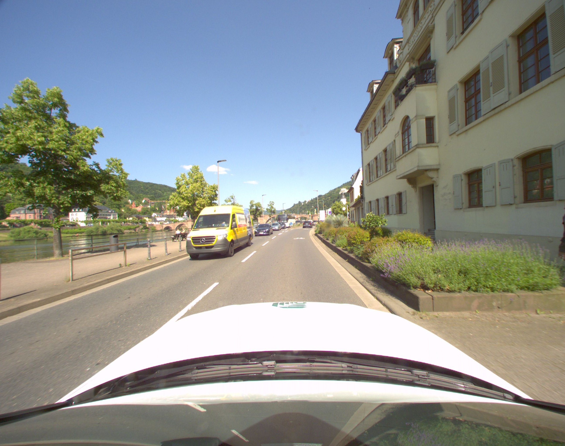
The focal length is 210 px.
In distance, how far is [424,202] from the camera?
40.3 feet

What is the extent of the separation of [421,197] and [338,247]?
6653mm

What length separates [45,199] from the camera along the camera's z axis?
9956 mm

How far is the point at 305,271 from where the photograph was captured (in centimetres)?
639

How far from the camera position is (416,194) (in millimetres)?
12463

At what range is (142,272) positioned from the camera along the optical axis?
24.9 feet

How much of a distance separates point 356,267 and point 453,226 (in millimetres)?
6358

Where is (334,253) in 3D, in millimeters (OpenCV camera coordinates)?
(2123, 1389, 9278)

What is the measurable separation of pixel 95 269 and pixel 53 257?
6711 millimetres

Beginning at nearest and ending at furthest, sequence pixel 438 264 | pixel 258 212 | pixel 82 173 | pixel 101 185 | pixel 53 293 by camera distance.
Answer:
1. pixel 438 264
2. pixel 53 293
3. pixel 82 173
4. pixel 101 185
5. pixel 258 212

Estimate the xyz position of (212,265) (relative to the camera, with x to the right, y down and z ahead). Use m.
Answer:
(-2.83, 1.65, 8.13)

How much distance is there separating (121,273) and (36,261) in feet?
26.2

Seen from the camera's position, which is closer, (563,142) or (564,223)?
(564,223)

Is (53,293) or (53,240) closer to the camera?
(53,293)

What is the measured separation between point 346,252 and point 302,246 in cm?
518

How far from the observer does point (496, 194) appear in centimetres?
734

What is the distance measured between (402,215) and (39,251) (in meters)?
20.7

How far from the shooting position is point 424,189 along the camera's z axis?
12.3 metres

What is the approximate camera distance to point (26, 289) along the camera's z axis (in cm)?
542

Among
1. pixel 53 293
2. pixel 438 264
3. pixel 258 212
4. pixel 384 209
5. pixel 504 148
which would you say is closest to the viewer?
pixel 438 264

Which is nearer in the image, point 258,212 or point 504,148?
point 504,148

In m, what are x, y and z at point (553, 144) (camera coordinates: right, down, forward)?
(7.06, -2.02, 5.59)

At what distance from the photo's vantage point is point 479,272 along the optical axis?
3.40 m
